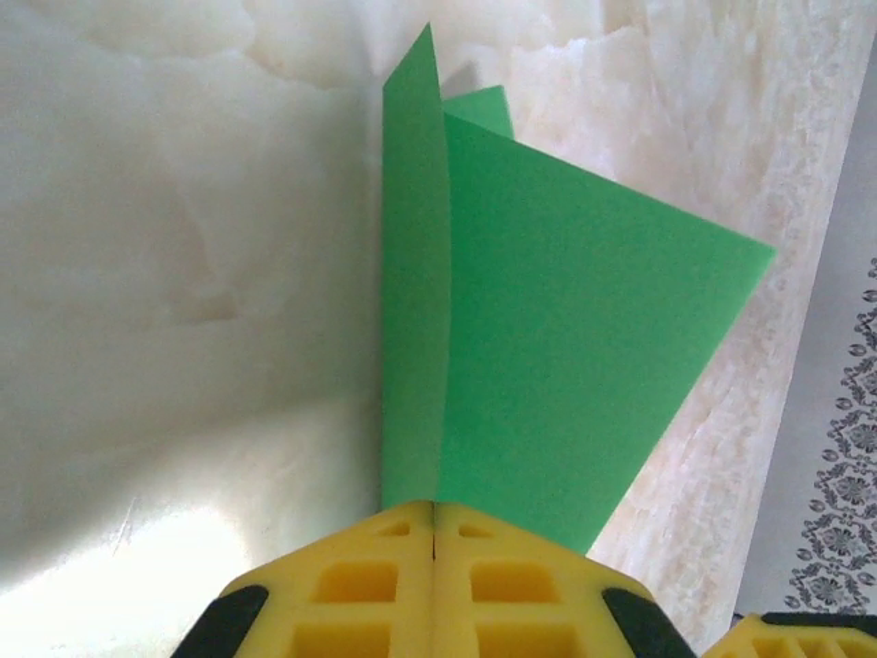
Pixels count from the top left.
forward gap from the jaw tips along the gripper's axis to the paper plane @ [574, 357]:
2.5 centimetres.
lateral correction for the paper plane @ [574, 357]:
Right.
Vertical direction from the tool axis to the paper plane @ [574, 357] in wrist view:
Up.
